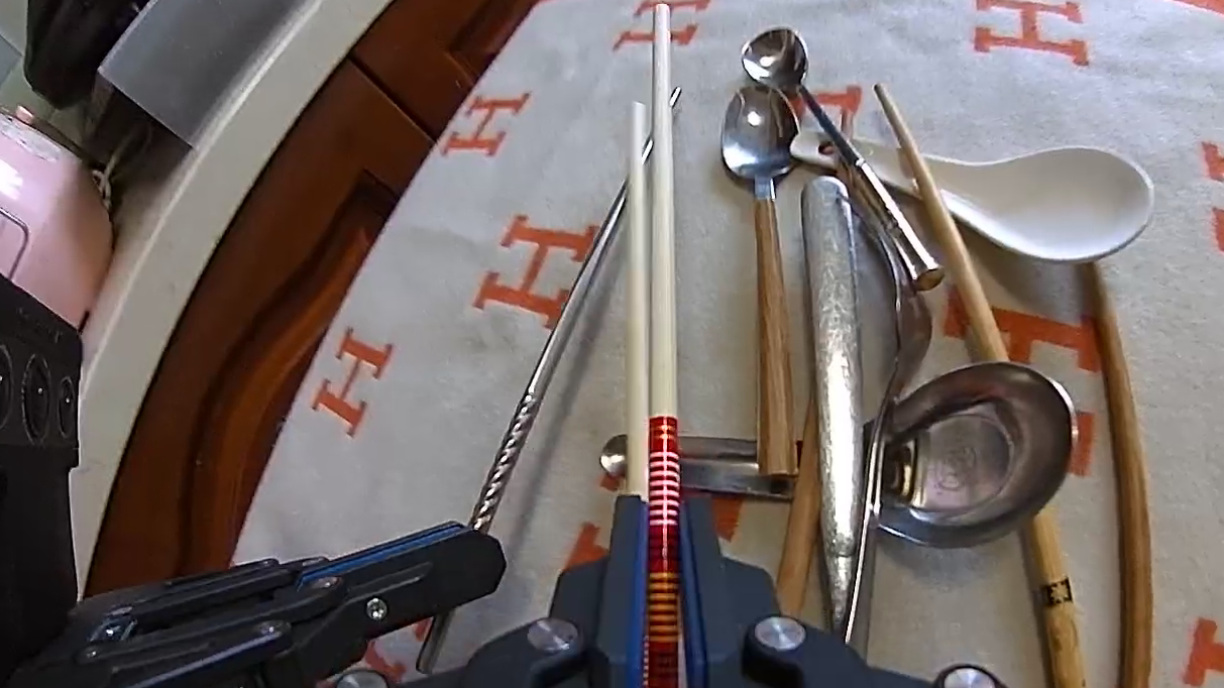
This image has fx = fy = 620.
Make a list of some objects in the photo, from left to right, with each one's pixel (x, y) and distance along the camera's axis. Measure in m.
1. small metal spoon: [760, 126], 0.204 m
2. small metal spoon: [777, 59], 0.218 m
3. white ceramic spoon: [1069, 205], 0.135 m

